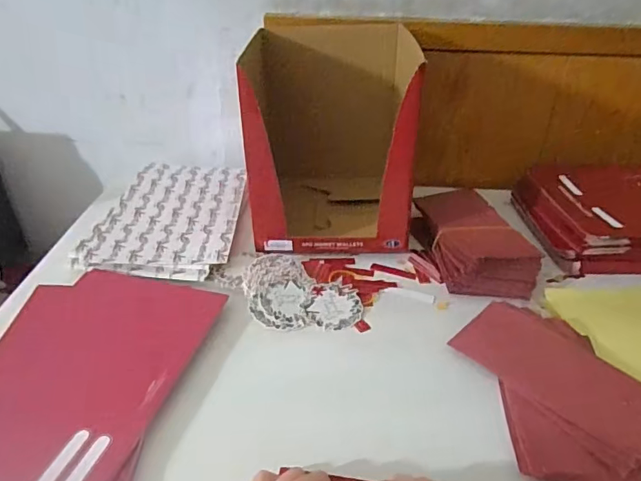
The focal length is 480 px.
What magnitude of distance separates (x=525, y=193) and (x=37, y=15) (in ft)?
2.62

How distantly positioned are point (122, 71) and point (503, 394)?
71.0 centimetres

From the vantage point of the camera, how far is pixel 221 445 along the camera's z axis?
1.327 ft

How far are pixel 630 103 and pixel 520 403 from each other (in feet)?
1.95

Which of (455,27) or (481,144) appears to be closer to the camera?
(455,27)

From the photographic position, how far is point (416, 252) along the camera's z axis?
2.102ft

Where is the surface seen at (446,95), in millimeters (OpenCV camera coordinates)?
(202, -231, 759)

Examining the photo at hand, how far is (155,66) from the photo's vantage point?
2.460ft

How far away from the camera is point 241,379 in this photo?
1.505ft

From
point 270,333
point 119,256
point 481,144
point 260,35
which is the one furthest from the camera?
point 481,144

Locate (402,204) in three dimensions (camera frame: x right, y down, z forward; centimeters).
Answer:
(10.0, -4.3, 57.7)

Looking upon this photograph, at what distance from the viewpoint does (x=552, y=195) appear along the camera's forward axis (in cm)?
68.0

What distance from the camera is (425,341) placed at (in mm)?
498

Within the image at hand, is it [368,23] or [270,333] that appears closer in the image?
[270,333]

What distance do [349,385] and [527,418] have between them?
0.527 ft

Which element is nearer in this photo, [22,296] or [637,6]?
[22,296]

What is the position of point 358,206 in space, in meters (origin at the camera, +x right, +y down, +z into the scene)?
(0.057, -0.051, 0.710)

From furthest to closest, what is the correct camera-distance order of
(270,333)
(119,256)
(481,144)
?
(481,144) → (119,256) → (270,333)

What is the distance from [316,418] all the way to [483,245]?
0.29m

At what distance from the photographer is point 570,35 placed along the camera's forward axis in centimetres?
72.4

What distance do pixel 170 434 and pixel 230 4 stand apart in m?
0.60

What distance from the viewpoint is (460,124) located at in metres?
0.78

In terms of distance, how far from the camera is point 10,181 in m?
0.84
